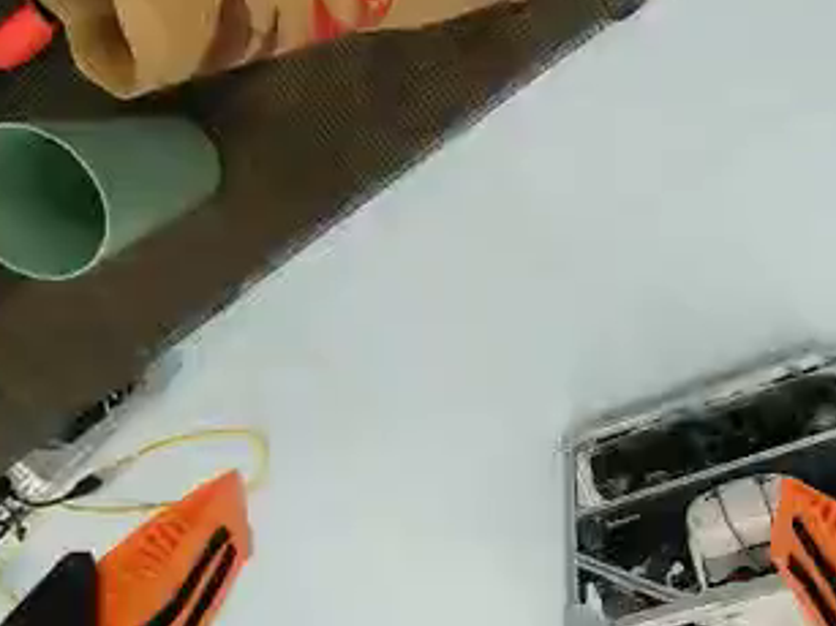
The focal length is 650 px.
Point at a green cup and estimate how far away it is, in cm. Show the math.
Location: (55, 197)
Endpoints: (83, 122), (89, 266)
Size in the image = sqrt((89 - 83)^2 + (266 - 122)^2) = 144 px
Physical size ≈ 8.8 cm
Distance from the camera = focal length * physical size / size in the image = 650 * 8.8 / 144 = 39.7 cm
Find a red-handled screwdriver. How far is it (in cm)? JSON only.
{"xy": [25, 34], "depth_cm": 46.7}
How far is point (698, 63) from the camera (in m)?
1.04
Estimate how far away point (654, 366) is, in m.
1.24
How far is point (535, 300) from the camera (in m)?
1.21
